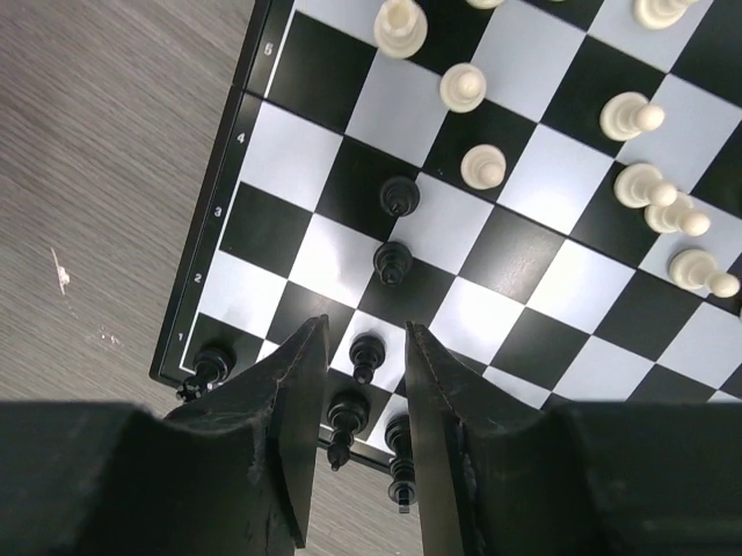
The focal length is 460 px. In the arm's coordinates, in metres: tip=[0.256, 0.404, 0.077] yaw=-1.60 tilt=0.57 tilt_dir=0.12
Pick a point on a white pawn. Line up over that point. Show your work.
White pawn: at (630, 115)
Where the gripper would land: (375, 289)
Gap right in the image: about 0.083 m
Gap up in the image: about 0.068 m
Image right, in the arm's axes = (cos(yaw), sin(yaw)) = (cos(-1.60), sin(-1.60)) = (-0.029, -1.000)
Image up, in the arm's axes = (-sin(yaw), cos(yaw)) = (1.000, -0.029)
Move = gap right * image right + gap up * image up = 0.083 * (-0.029, -1.000) + 0.068 * (1.000, -0.029) = (0.066, -0.085) m
Target = tip + move = (0.256, 0.404) + (0.066, -0.085) = (0.322, 0.319) m
Distance to move = sqrt(0.066^2 + (-0.085)^2) = 0.108 m
Already lined up (within 0.02 m)? 0.108 >= 0.02, so no
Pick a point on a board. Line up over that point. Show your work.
Board: at (539, 280)
Where the gripper would land: (375, 289)
Gap right in the image: about 0.067 m
Gap up in the image: about 0.006 m
Image right, in the arm's axes = (cos(yaw), sin(yaw)) = (cos(-1.60), sin(-1.60)) = (-0.029, -1.000)
Image up, in the arm's axes = (-sin(yaw), cos(yaw)) = (1.000, -0.029)
Move = gap right * image right + gap up * image up = 0.067 * (-0.029, -1.000) + 0.006 * (1.000, -0.029) = (0.004, -0.067) m
Target = tip + move = (0.256, 0.404) + (0.004, -0.067) = (0.260, 0.337) m
Distance to move = sqrt(0.004^2 + (-0.067)^2) = 0.067 m
Already lined up (within 0.02 m)? 0.067 >= 0.02, so no
